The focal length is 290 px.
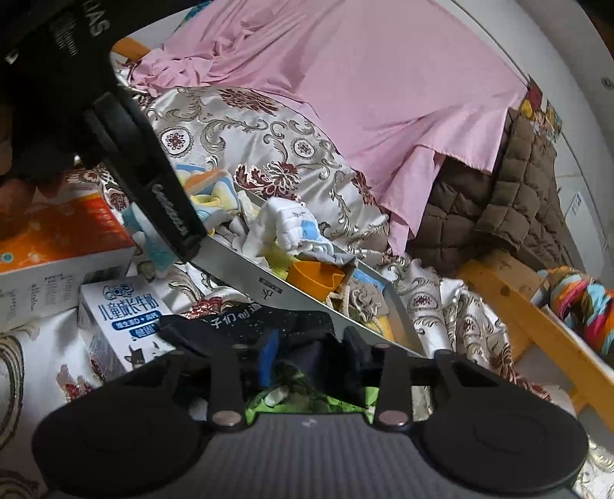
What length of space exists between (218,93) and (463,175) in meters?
0.698

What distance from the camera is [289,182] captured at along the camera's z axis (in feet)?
1.768

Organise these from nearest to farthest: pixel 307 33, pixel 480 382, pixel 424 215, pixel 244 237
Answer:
pixel 480 382 → pixel 244 237 → pixel 424 215 → pixel 307 33

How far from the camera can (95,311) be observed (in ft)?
0.398

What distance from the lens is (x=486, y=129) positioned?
67.3 centimetres

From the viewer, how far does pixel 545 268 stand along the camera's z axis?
0.584 m

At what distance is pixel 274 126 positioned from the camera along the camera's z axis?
579 millimetres

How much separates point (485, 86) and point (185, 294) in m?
1.374

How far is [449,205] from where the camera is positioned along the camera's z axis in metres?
0.749

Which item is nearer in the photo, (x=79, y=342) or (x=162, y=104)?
(x=79, y=342)

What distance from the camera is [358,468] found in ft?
0.136

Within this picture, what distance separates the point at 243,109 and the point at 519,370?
0.792m

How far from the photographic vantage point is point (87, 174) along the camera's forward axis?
211 mm

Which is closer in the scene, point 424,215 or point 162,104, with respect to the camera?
point 162,104

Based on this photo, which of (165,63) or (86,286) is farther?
(165,63)

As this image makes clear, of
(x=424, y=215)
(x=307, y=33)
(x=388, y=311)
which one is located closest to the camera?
(x=388, y=311)

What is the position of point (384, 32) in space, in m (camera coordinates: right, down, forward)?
(0.294, -0.934, 0.816)

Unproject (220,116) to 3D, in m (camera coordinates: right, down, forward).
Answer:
(-0.180, -0.302, 0.493)

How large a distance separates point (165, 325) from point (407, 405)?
0.133 metres

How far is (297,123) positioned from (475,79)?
908 mm

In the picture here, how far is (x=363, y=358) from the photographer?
9.8cm

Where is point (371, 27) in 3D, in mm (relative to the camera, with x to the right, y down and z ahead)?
(238, -943, 806)

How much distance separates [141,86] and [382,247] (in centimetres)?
71.9
